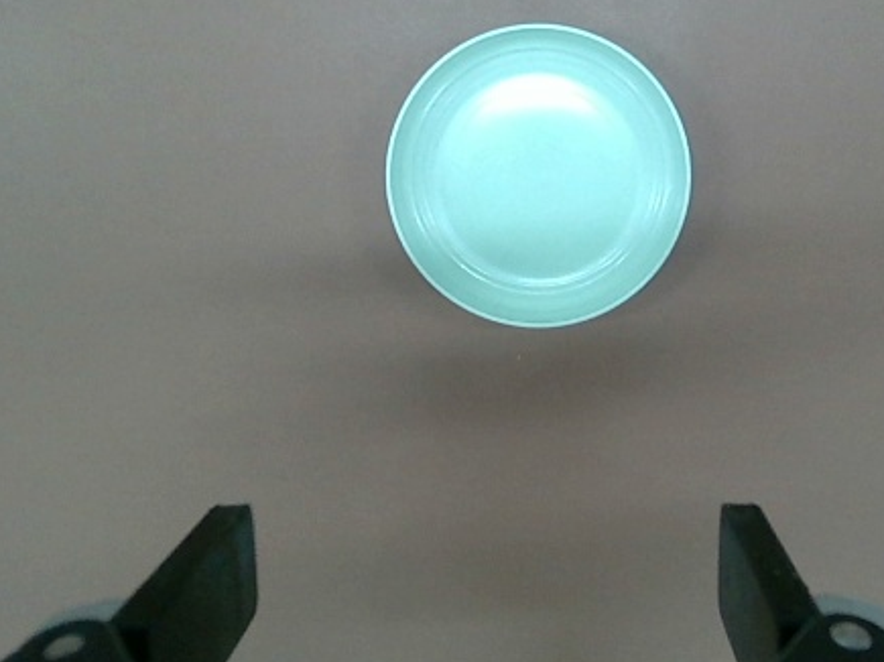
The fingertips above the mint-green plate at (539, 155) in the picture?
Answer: No.
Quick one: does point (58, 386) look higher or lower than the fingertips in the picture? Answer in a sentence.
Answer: Point (58, 386) is higher in the picture.
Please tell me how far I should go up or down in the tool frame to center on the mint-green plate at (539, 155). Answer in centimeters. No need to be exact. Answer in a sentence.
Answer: The gripper's vertical error to the mint-green plate at (539, 155), expressed in its own frame, is 8 cm up.
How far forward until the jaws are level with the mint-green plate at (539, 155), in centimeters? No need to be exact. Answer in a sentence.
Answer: To be level with the mint-green plate at (539, 155), the gripper must still advance 37 cm.
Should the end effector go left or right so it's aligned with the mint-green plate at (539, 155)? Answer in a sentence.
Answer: Relative to my fingers, the mint-green plate at (539, 155) is on my right.
